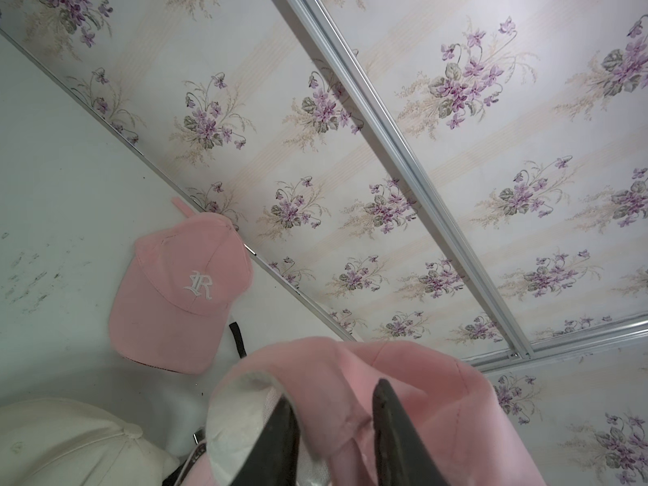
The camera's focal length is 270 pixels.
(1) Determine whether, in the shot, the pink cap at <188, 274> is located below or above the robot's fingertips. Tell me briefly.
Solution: In the shot, the pink cap at <188, 274> is above the robot's fingertips.
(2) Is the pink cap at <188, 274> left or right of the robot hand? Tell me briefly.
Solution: The pink cap at <188, 274>? left.
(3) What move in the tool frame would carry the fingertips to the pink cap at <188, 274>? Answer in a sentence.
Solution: Go 234 mm left, 148 mm down and 294 mm forward.
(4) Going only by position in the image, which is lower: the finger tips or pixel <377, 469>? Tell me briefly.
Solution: Pixel <377, 469> is lower in the image.
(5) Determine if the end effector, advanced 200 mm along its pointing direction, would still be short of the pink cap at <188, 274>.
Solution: yes
